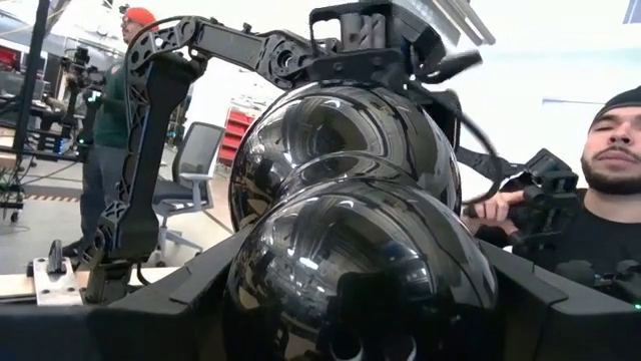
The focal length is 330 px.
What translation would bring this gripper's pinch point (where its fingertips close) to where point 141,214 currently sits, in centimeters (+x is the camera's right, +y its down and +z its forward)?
(-27.3, 2.6, 35.8)

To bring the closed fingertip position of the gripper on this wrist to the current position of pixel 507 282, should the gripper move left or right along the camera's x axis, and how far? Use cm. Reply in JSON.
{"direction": "right", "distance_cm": 3.0}

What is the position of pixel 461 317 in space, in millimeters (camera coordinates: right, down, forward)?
(27, 26, 62)

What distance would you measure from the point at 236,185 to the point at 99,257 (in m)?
0.463

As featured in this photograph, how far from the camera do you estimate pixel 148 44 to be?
41.7cm

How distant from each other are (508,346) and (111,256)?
1.712 feet

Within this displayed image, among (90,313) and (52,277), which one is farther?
(52,277)

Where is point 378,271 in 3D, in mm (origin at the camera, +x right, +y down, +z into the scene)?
(11, 17, 63)

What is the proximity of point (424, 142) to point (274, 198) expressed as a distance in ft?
0.168

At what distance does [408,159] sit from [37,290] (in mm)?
565

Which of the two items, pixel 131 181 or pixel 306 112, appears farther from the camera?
pixel 131 181

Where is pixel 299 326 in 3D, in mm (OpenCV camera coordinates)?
(-4, 28, 63)

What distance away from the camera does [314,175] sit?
0.094 meters

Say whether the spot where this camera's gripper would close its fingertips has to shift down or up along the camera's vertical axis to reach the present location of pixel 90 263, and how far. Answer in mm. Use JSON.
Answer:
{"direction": "down", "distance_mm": 98}

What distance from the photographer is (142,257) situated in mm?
486

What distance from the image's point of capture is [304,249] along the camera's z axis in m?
0.068

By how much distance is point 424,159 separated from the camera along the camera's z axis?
0.103 meters

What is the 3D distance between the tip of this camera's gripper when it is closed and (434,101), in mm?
172

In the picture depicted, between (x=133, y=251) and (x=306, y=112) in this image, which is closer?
(x=306, y=112)

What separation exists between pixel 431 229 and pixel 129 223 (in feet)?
1.613

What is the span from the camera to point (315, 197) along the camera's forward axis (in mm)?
74

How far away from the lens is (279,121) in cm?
10.7

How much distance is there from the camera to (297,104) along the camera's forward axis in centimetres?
10.6

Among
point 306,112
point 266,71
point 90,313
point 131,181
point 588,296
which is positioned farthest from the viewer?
point 131,181

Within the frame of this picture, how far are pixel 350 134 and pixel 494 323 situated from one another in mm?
61

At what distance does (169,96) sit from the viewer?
45.1 cm

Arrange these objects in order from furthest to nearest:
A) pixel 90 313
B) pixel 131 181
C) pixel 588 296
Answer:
pixel 131 181 → pixel 588 296 → pixel 90 313
